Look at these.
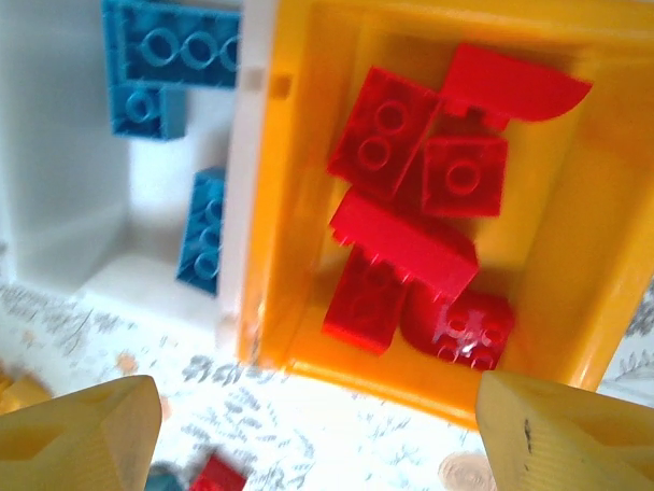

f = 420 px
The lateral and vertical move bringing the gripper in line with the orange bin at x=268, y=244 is 0.6 inches left and 0.3 inches up.
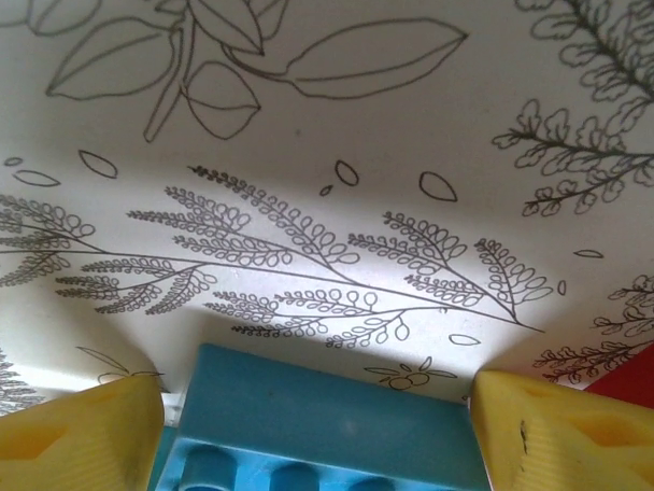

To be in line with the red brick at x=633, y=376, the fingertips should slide 2.5 inches right.
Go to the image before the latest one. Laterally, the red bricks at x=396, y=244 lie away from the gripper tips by 1.4 inches right.
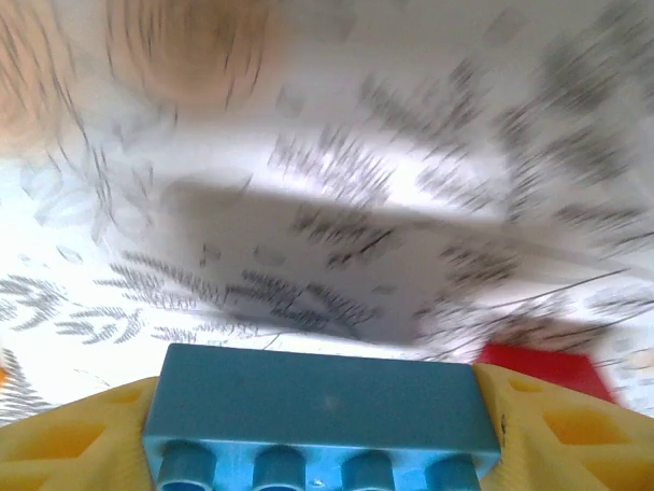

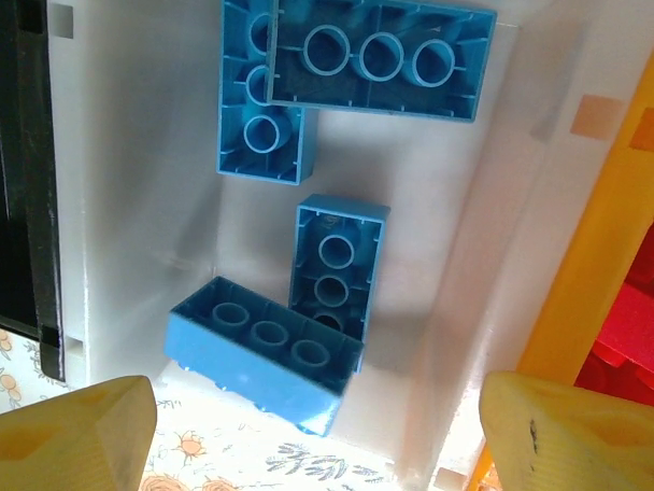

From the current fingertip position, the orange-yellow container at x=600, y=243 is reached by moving 2.0 inches right, 1.5 inches up and 0.0 inches back.
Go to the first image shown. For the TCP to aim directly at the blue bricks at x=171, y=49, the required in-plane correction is 2.3 inches left and 2.6 inches up.
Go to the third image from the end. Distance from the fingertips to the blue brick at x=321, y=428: 0.6 inches.
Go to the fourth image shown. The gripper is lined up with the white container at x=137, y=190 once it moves 2.1 inches left and 1.2 inches up.
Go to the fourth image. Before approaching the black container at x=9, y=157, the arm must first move 5.8 inches left and 0.8 inches up.
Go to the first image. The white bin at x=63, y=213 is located 6.8 inches from the end effector's fingertips.
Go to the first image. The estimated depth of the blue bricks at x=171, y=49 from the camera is 6.9 inches.
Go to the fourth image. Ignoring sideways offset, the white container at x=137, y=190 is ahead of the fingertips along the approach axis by 2.0 inches.
